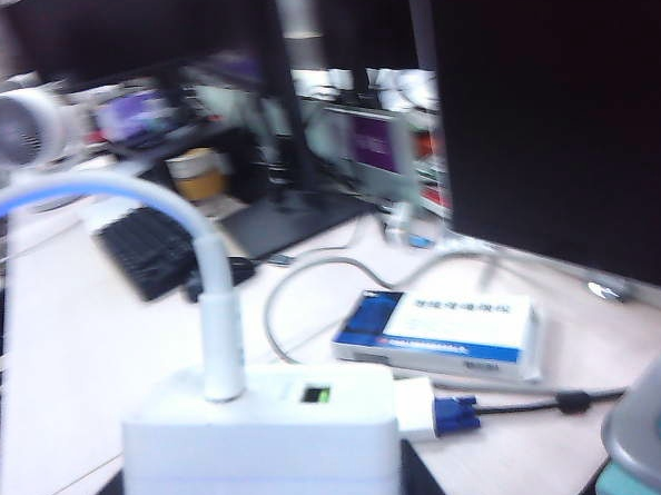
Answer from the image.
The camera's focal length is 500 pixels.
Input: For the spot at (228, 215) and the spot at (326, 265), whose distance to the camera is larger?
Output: the spot at (228, 215)
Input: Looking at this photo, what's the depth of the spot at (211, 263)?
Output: approximately 8.5 cm
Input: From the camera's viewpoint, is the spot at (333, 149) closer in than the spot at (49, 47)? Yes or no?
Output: yes
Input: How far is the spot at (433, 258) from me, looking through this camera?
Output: approximately 66.5 cm
